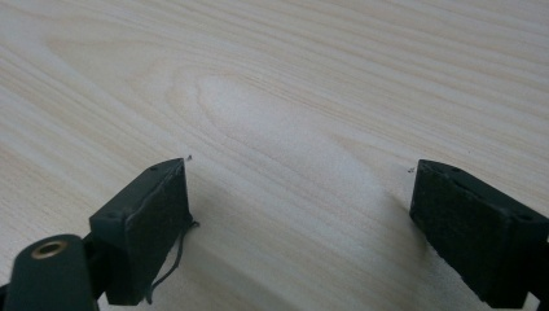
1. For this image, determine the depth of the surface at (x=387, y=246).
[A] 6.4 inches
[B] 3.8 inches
[B]
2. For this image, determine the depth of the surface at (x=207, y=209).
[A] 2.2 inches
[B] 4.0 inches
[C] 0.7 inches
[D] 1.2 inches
[B]
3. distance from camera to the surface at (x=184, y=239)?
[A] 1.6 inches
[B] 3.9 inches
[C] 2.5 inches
[B]
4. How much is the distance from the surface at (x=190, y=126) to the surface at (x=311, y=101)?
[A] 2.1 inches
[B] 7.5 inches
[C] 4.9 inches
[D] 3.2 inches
[A]
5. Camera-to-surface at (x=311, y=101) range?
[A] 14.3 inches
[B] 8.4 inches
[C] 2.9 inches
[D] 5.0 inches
[D]
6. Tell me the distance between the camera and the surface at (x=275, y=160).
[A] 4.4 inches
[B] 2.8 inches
[A]
